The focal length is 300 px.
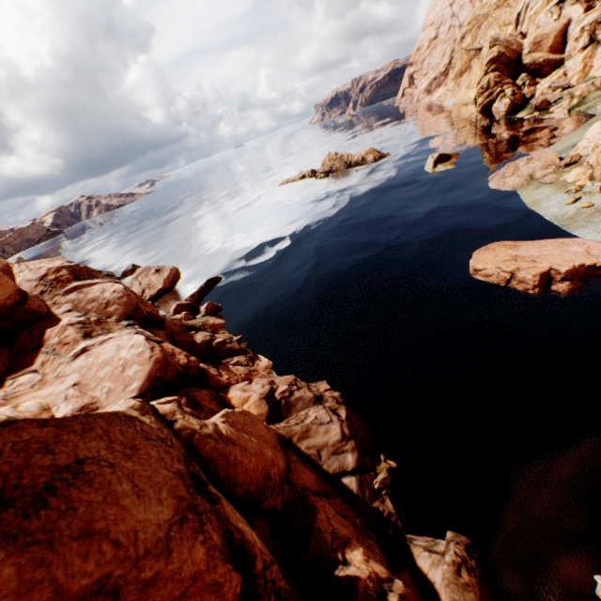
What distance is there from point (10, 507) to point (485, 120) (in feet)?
169

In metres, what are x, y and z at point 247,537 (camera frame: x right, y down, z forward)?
(-0.56, 2.48, 3.14)

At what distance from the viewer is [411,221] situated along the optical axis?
66.5 feet

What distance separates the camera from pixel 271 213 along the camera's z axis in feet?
115

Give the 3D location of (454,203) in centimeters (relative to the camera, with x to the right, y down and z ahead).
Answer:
(1049, -660, 2041)

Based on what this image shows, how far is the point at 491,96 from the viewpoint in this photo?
122 ft

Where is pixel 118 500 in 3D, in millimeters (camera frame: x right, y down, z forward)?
(-1624, 1783, 2686)

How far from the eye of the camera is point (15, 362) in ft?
27.1

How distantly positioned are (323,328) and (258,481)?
28.7ft

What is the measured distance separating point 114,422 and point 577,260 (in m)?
14.6

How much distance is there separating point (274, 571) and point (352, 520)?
12.9 feet

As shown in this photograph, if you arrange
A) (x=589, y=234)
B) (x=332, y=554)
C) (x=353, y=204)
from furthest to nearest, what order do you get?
(x=353, y=204), (x=589, y=234), (x=332, y=554)

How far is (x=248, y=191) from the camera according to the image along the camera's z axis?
2159 inches

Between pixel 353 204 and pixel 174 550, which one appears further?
pixel 353 204

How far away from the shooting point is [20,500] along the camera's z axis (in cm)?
239

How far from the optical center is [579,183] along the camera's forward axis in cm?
1547

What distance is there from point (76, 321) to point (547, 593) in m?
12.5

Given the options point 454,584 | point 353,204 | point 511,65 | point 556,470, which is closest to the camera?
point 454,584

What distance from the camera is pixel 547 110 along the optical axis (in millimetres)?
32000

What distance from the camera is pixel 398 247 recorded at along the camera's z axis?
17734 millimetres

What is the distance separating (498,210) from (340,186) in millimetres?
20437

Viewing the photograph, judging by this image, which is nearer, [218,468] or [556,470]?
[218,468]

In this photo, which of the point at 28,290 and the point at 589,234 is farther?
the point at 589,234
